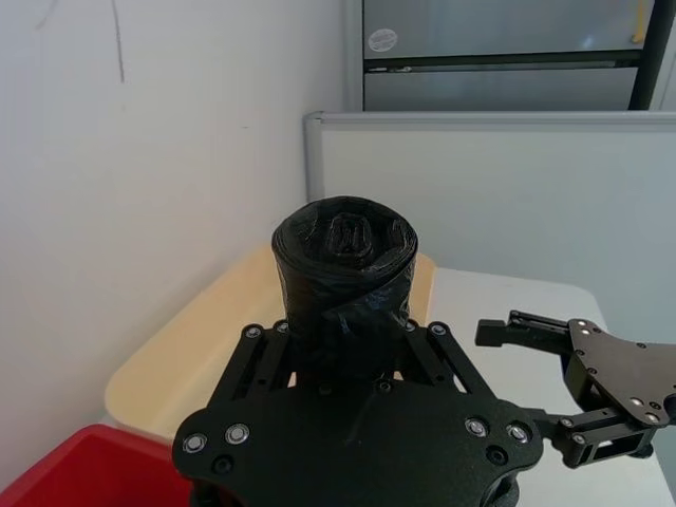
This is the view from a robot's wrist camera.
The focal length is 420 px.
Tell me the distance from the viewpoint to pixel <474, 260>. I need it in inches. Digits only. 30.2
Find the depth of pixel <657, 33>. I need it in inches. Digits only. 29.9
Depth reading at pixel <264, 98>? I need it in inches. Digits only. 25.1
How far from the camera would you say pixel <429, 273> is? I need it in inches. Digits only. 20.4
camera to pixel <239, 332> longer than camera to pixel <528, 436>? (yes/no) Yes
